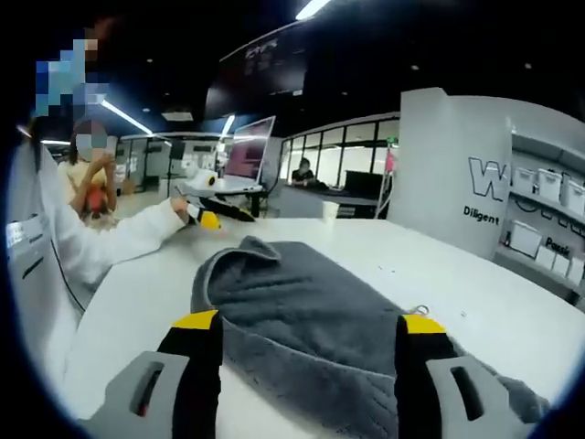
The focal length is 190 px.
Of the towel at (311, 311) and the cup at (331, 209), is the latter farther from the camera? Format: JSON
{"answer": true}
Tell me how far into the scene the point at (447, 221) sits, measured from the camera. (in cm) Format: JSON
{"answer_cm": 201}
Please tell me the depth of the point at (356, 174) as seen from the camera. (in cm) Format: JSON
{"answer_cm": 384}
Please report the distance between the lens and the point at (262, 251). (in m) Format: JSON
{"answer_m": 0.40}
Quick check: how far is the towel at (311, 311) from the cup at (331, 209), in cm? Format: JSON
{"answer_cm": 60}
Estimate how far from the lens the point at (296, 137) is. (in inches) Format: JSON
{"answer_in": 238}
